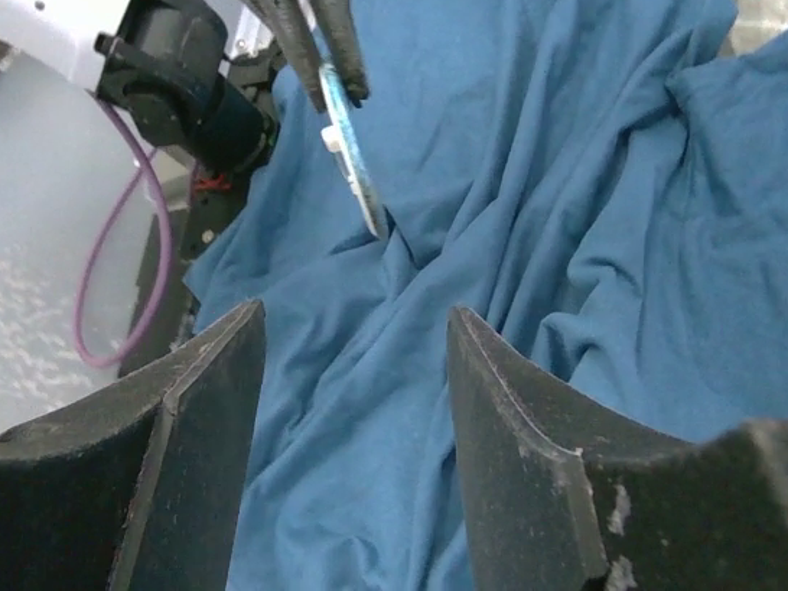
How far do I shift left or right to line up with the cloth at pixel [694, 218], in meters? right: 0.177 meters
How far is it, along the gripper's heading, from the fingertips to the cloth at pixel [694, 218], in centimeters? 14.5 centimeters
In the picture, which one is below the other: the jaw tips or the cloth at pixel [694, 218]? the jaw tips
